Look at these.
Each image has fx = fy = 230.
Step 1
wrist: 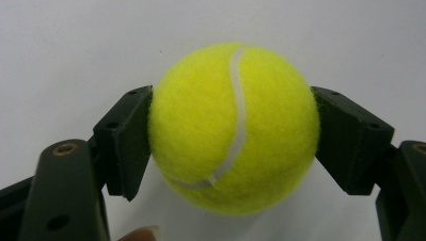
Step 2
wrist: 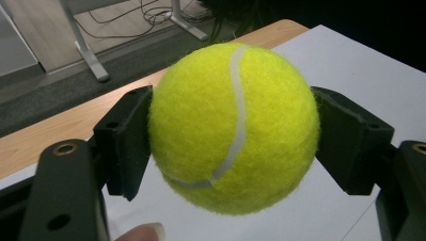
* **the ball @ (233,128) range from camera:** 78 mm
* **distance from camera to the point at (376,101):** 389 mm
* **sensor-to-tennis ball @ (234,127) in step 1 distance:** 78 mm
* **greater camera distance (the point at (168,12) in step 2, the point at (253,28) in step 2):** The point at (168,12) in step 2
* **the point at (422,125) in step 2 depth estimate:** 355 mm
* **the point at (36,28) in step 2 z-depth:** 1858 mm
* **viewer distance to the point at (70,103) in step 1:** 136 mm
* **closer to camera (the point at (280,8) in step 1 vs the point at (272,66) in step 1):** The point at (272,66) in step 1
